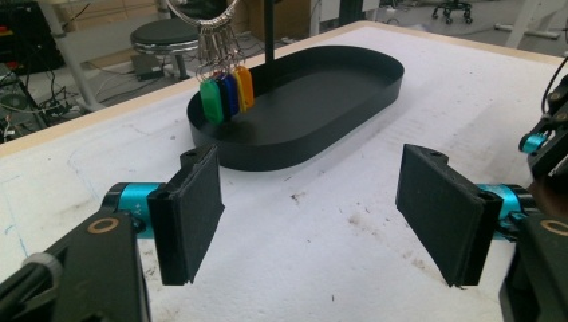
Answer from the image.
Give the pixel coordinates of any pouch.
I can't find the pouch in this picture.
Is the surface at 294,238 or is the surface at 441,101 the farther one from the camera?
The surface at 441,101
